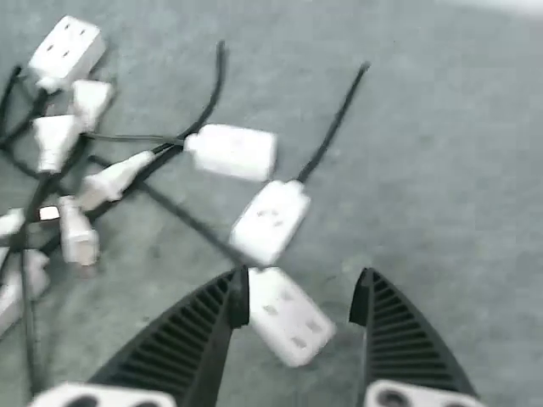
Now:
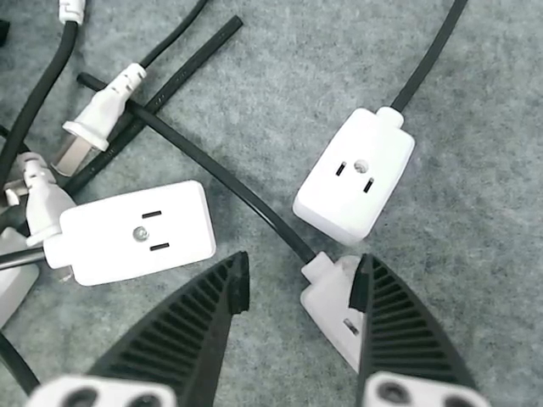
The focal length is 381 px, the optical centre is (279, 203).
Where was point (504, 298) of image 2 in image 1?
hidden
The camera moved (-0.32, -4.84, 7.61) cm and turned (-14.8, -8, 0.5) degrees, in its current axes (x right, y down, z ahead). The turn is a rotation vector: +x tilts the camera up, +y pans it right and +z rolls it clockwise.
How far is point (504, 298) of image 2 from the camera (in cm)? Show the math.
Same point in image 1: hidden, so can't triangulate
Depth ~ 16.1 cm
